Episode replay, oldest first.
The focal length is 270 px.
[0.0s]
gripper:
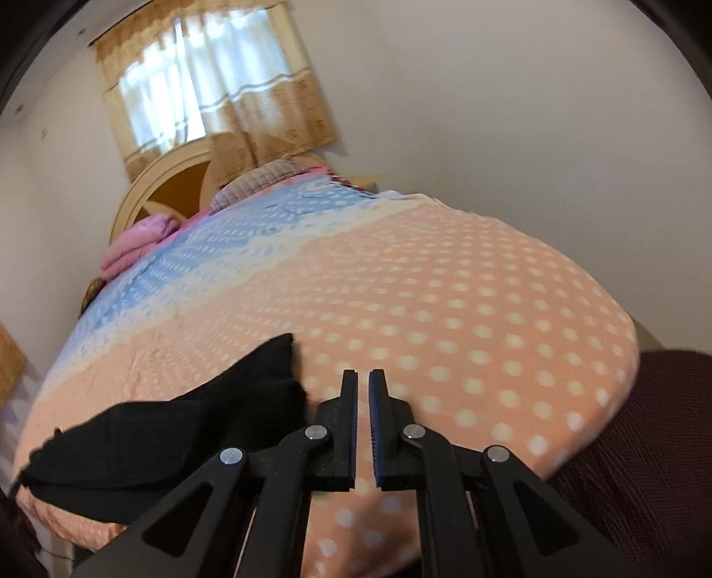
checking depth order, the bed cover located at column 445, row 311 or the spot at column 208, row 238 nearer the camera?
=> the bed cover located at column 445, row 311
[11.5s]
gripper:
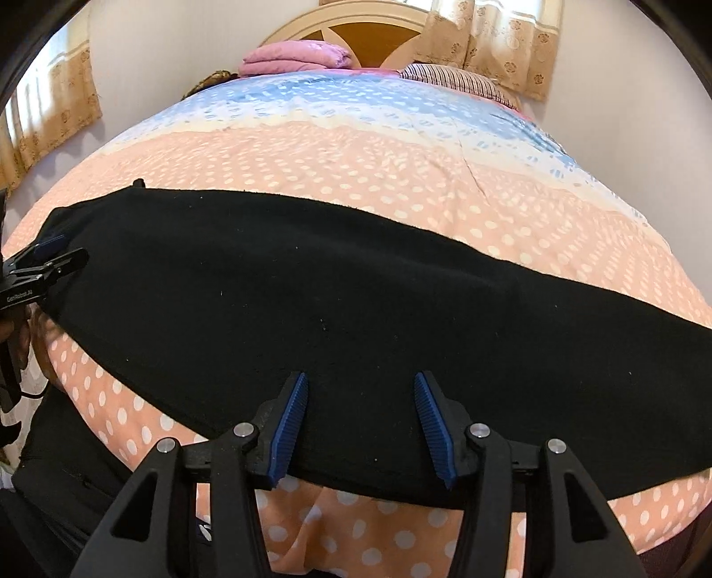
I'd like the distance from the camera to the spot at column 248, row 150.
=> 10.7 inches
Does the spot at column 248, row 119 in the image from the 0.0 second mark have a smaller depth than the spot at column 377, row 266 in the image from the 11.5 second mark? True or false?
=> false
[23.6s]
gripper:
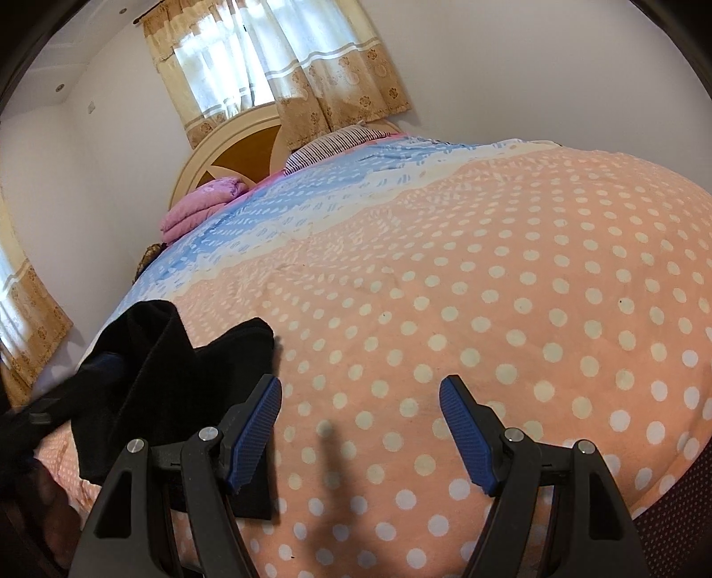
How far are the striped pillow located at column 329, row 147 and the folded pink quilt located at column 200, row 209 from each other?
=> 32.6 inches
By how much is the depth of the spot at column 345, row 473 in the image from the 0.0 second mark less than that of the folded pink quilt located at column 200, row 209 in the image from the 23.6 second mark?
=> 50.1 inches
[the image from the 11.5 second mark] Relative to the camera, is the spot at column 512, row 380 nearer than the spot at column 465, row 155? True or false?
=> true
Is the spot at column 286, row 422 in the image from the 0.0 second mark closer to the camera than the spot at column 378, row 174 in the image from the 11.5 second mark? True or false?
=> true
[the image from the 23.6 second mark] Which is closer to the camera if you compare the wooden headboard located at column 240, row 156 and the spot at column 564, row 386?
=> the spot at column 564, row 386
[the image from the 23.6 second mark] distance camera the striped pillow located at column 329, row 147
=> 52.8 inches
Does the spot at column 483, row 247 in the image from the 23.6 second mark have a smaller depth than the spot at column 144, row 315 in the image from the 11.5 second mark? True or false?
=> false
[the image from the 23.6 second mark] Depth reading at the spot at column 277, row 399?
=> 4.2 inches
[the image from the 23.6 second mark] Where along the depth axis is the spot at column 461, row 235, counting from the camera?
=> 7.3 inches
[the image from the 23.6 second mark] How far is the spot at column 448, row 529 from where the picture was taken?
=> 3.1 inches
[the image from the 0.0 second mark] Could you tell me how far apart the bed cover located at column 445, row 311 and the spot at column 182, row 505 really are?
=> 7.5 inches
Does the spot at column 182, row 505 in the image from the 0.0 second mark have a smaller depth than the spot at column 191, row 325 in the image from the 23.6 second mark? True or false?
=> true
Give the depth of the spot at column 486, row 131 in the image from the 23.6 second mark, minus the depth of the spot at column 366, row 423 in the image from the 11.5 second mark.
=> 53.3 inches
